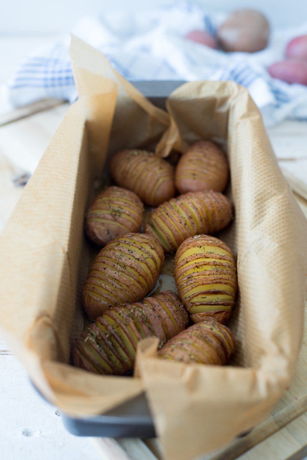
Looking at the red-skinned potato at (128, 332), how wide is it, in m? ~0.046 m
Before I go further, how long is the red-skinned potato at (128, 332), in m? ~0.088 m
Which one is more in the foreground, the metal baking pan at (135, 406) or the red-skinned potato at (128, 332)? The metal baking pan
